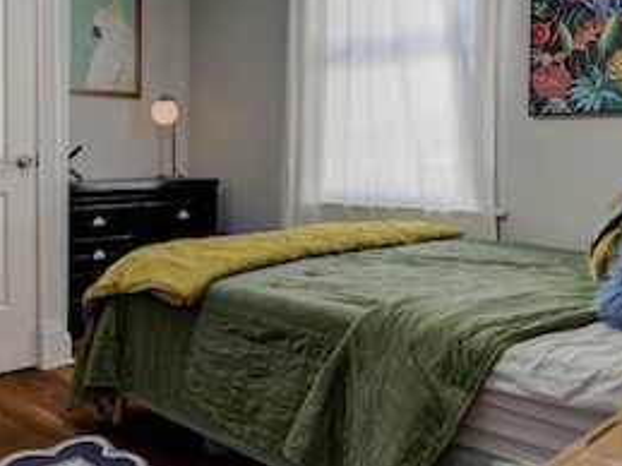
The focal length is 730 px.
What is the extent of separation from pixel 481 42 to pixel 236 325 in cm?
197

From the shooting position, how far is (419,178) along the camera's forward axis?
12.0ft

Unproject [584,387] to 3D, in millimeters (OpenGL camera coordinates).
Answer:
(512, -294, -1535)

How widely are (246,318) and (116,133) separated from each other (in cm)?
255

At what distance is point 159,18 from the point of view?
445cm

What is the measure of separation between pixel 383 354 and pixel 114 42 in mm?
3084

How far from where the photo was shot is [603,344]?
1.66m

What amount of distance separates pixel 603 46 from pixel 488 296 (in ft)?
5.25

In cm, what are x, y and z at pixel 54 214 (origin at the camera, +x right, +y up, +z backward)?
(-116, 8, -315)

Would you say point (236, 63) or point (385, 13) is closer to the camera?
point (385, 13)

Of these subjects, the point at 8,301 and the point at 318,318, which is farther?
the point at 8,301

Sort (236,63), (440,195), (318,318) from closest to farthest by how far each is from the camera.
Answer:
(318,318), (440,195), (236,63)

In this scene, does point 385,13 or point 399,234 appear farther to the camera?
point 385,13

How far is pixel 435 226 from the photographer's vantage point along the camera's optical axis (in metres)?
3.38

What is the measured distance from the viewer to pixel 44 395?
2.82 meters

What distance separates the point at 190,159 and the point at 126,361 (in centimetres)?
250

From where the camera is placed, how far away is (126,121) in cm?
431

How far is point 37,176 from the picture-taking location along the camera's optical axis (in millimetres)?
3081

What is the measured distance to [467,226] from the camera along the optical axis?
3521 millimetres

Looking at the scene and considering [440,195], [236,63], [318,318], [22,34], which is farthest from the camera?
[236,63]

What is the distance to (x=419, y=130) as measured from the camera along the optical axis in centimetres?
363

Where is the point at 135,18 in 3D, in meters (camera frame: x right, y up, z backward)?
(-1.07, 1.32, -4.28)

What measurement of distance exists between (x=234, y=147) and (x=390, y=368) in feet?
9.54
